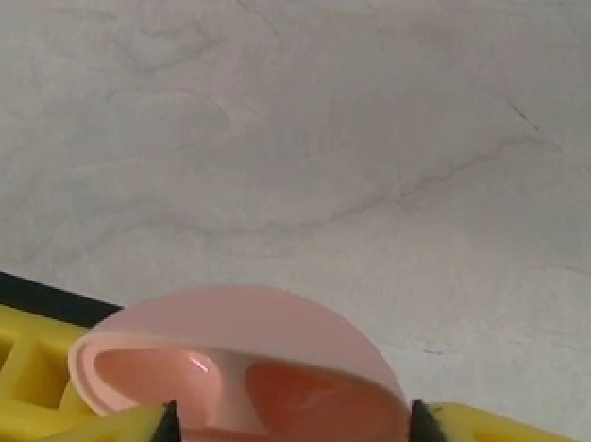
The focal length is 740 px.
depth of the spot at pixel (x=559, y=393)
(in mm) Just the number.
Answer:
296
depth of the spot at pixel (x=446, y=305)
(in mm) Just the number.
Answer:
328
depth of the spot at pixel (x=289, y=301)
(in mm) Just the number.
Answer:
103
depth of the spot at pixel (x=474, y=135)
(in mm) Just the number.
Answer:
346
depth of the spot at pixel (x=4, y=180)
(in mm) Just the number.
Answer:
492
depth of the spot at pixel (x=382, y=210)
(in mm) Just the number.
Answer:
356
